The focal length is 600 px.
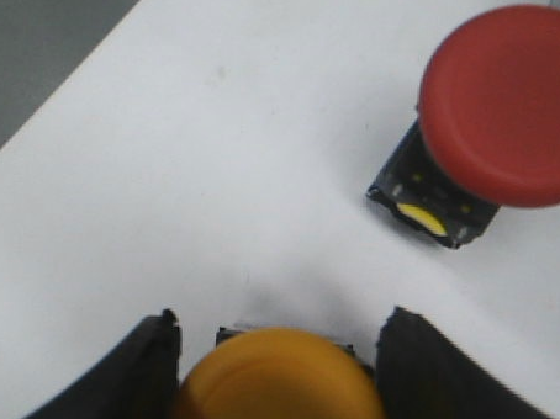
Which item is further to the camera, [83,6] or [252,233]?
[83,6]

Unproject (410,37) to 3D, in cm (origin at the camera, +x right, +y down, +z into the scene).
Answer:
(4.1, -5.4, 19.0)

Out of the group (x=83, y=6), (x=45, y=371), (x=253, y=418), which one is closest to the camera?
(x=253, y=418)

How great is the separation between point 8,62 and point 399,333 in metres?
1.03

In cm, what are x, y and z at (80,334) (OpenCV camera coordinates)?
(-5.8, 3.7, 17.7)

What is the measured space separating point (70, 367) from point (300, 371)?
0.325ft

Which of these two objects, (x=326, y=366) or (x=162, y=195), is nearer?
(x=326, y=366)

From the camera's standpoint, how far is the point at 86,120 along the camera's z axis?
7.36 inches

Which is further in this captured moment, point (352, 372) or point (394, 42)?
point (394, 42)

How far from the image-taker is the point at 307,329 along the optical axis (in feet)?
0.58

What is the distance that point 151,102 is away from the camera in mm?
188

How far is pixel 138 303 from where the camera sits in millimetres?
179

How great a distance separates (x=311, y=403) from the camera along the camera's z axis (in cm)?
10.2

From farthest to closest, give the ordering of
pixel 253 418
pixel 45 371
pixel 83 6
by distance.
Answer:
pixel 83 6 → pixel 45 371 → pixel 253 418

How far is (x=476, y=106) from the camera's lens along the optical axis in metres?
0.11

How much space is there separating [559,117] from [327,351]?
59mm

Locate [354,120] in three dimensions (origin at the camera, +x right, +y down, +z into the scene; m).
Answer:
(0.023, -0.028, 0.187)

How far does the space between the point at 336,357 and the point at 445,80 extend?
5.4 centimetres

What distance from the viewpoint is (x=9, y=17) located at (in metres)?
1.00

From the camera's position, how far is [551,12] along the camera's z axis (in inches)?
4.44

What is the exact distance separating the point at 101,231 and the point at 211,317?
0.138ft

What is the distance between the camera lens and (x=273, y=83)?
189 millimetres
